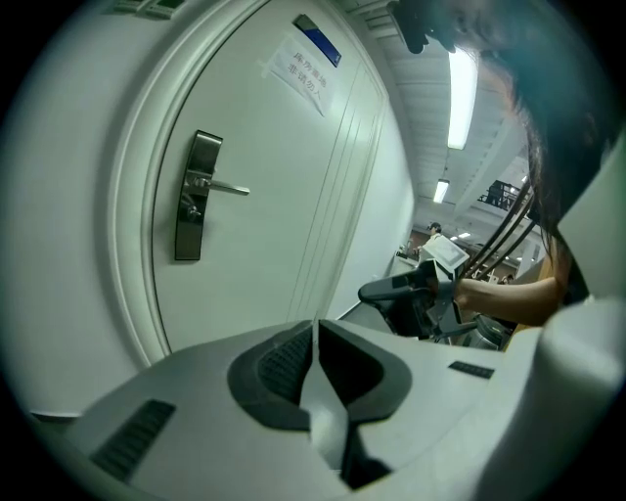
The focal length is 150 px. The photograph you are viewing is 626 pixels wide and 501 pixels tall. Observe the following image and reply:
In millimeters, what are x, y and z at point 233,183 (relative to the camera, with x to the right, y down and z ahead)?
(-225, -184, 358)

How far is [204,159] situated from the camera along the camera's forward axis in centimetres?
27.4

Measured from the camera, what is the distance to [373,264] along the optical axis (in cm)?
172.5

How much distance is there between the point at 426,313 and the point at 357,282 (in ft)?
4.520

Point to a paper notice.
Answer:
(304, 68)

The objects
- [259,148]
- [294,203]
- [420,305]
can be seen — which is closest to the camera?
[420,305]

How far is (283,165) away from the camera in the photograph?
0.449 meters

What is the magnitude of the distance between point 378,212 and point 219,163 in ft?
4.198

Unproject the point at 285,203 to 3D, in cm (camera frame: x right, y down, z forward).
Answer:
(-10.7, -16.9, 51.4)

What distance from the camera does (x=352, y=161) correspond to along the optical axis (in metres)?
0.723

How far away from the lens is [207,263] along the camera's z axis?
1.236ft

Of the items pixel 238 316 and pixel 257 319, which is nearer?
pixel 238 316

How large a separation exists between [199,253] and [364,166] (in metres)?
0.955

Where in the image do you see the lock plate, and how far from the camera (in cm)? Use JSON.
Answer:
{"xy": [196, 196], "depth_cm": 29.1}

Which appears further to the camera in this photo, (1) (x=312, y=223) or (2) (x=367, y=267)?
(2) (x=367, y=267)

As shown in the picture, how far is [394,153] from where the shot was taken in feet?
3.862

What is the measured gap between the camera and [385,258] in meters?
2.267

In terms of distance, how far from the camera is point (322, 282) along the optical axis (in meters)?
0.915

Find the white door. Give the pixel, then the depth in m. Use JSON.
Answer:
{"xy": [294, 196], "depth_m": 0.534}

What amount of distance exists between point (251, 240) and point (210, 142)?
307 millimetres
